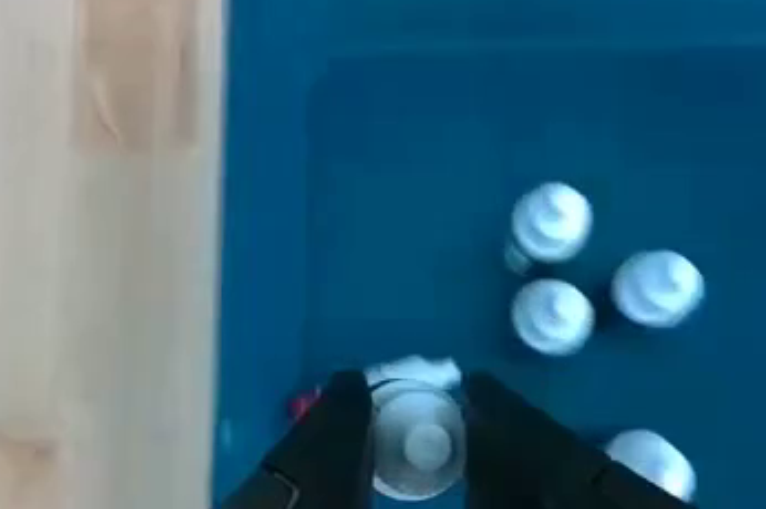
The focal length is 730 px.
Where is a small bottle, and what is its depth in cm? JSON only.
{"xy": [552, 310], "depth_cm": 18.7}
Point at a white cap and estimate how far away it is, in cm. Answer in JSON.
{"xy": [656, 291], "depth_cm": 19.1}
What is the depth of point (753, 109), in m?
0.224
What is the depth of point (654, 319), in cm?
19.5
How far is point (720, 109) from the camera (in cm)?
22.5
